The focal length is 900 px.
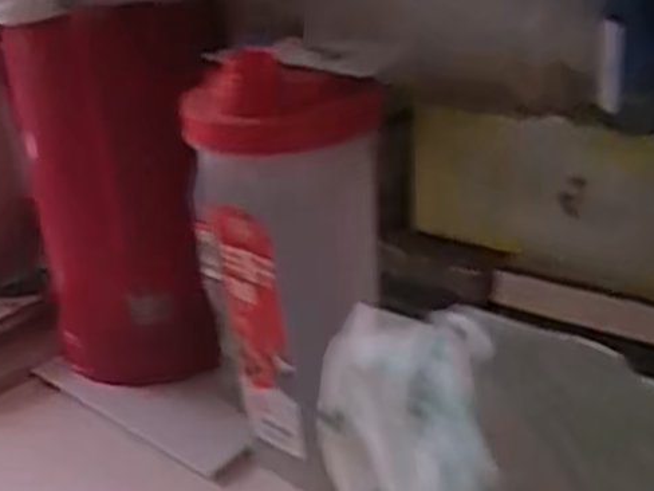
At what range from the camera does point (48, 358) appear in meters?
0.76

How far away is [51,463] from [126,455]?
0.06 m

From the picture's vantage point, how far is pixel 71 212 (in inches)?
46.70

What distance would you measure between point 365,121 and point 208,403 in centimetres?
26.5

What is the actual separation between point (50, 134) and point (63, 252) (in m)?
0.28

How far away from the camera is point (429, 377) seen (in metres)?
0.26

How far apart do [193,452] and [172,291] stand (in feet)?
0.43

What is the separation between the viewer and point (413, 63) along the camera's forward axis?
52.5 centimetres

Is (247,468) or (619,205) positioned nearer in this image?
(619,205)

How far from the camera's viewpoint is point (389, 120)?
510mm

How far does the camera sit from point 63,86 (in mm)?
886

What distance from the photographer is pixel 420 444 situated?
252 millimetres

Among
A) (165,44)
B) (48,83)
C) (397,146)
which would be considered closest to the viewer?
(397,146)

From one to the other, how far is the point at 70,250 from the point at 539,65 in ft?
2.99

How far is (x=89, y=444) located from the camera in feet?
2.20

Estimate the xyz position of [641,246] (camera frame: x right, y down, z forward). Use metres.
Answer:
(0.160, 0.000, 0.462)

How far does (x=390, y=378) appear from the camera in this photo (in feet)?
0.89

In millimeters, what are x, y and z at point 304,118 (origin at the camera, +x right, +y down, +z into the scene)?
(-12, -69, 491)

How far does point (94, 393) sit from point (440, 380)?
0.50 m

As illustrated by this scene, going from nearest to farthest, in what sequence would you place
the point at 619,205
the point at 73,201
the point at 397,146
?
the point at 619,205 < the point at 397,146 < the point at 73,201

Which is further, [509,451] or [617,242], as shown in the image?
[617,242]

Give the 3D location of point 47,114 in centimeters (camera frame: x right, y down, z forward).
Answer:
(-30.0, -14.0, 96.2)

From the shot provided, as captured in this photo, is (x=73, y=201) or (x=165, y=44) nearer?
(x=165, y=44)
